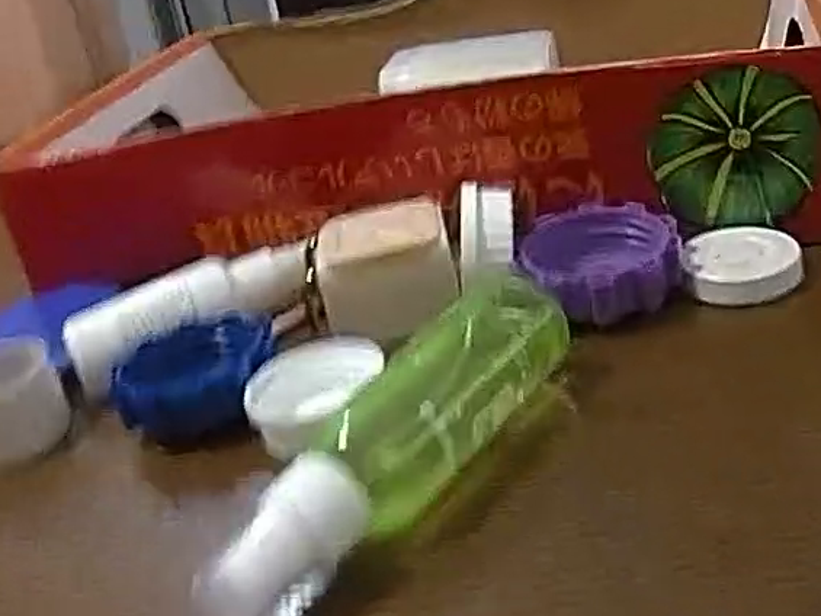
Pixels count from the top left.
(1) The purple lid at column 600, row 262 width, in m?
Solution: Just about 0.049 meters.
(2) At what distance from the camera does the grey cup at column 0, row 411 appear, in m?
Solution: I'd say 0.315 meters.
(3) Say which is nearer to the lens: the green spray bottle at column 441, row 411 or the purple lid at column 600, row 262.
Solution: Pretty sure it's the green spray bottle.
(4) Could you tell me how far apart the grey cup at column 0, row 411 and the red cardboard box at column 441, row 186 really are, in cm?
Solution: They're about 16.1 centimeters apart.
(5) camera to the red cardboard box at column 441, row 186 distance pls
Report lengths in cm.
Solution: Approximately 35.8 centimeters.
